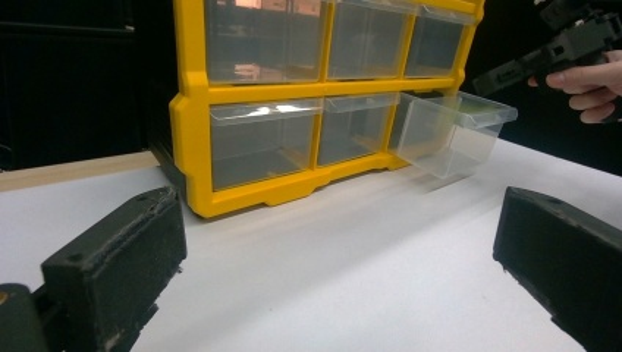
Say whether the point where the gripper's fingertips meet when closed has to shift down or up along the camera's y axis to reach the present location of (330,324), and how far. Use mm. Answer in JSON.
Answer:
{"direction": "down", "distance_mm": 91}

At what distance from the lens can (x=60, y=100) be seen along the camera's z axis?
90.4cm

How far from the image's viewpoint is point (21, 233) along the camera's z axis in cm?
25.3

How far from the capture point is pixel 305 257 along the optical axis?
26.5cm

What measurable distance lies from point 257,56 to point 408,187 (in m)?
0.242

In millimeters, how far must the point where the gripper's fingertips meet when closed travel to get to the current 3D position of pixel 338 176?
263

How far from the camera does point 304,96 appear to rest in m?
0.299

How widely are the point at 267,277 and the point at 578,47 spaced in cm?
37.8

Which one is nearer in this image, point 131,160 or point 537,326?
point 537,326

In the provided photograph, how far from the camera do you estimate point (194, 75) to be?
0.227 m

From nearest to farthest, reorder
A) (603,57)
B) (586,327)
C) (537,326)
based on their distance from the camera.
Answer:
(586,327), (537,326), (603,57)

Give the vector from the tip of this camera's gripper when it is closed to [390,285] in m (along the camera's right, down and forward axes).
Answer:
(0.052, 0.077, 0.134)

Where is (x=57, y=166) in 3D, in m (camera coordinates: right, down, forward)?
(-0.284, -0.011, 0.354)

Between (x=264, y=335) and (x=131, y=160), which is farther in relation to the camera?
(x=131, y=160)

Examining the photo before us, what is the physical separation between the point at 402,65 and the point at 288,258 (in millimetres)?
261

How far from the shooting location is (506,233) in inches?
3.34

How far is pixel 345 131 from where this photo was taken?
0.367 m

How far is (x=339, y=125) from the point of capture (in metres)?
0.357

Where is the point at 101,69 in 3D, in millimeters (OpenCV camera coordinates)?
(-617, -314, 931)

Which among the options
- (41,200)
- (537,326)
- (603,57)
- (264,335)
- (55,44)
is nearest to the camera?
(264,335)

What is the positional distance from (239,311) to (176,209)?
0.149m

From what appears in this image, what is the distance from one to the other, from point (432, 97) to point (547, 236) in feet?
1.310

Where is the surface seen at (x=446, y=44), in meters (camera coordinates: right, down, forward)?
(0.178, -0.173, 0.416)

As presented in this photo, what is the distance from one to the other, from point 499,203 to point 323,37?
0.935 feet

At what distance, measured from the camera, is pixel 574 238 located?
0.224 ft

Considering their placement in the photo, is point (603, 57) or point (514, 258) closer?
point (514, 258)

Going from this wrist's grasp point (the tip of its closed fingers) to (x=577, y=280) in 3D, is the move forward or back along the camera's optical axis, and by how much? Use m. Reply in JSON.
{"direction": "back", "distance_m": 0.045}
